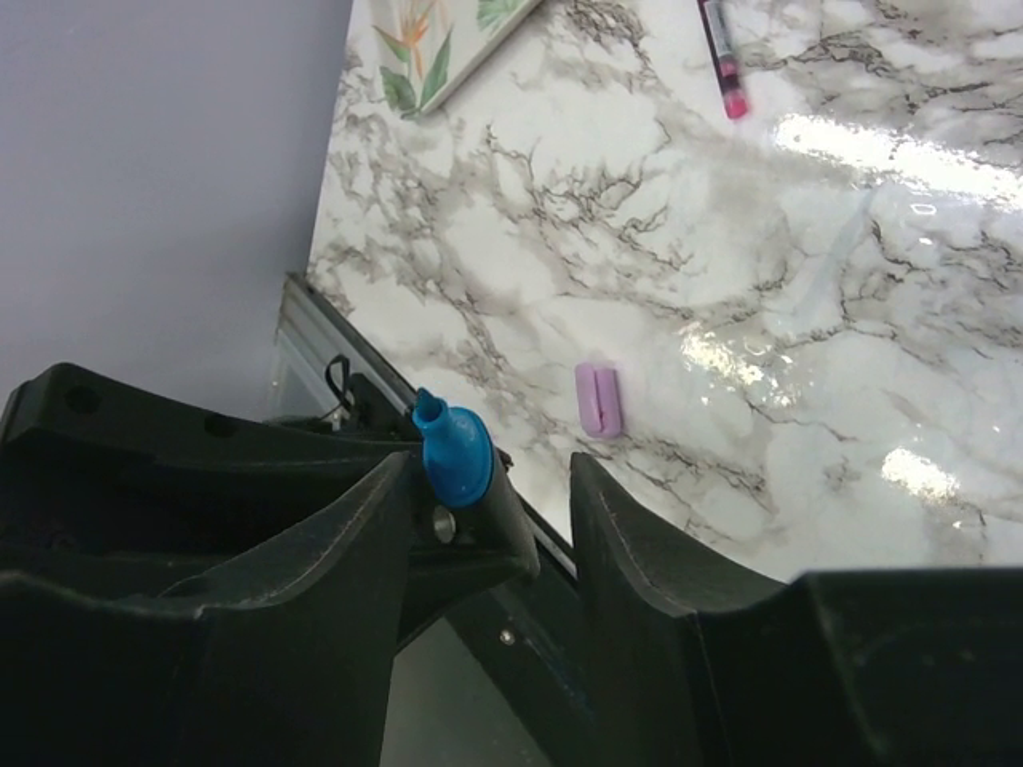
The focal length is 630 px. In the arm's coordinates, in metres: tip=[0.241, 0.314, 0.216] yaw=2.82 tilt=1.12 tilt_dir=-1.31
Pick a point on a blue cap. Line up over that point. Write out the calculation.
Blue cap: pixel (456, 440)
Where the gripper would land: (490, 469)
Error right in the image ≈ -0.002 m
Error up in the image ≈ 0.007 m
Image right, in the arm's axes = (cos(yaw), sin(yaw)) = (cos(2.82), sin(2.82)) = (-0.949, 0.316)
Image up, in the arm's axes = (-sin(yaw), cos(yaw)) = (-0.316, -0.949)
Move = error right * image right + error up * image up = -0.002 * (-0.949, 0.316) + 0.007 * (-0.316, -0.949) = (0.000, -0.007) m
Goal = tip + move = (0.241, 0.314) + (0.000, -0.007) = (0.241, 0.307) m
Length of the move = sqrt(0.000^2 + (-0.007)^2) = 0.007 m
Lined up before the move (within 0.02 m)? 0.007 < 0.02, so yes
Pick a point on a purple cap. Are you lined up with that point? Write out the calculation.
Purple cap: pixel (595, 382)
Where the gripper would land: (490, 469)
Error right in the image ≈ -0.128 m, after correcting for the viewing angle (in raw pixels, the point is right of the landing spot)
Error up in the image ≈ 0.017 m
Image right, in the arm's axes = (cos(yaw), sin(yaw)) = (cos(2.82), sin(2.82)) = (-0.949, 0.316)
Image up, in the arm's axes = (-sin(yaw), cos(yaw)) = (-0.316, -0.949)
Move = error right * image right + error up * image up = -0.128 * (-0.949, 0.316) + 0.017 * (-0.316, -0.949) = (0.116, -0.057) m
Goal = tip + move = (0.241, 0.314) + (0.116, -0.057) = (0.357, 0.257) m
Length of the move = sqrt(0.116^2 + (-0.057)^2) = 0.129 m
Lined up (within 0.02 m)? 0.129 >= 0.02, so no
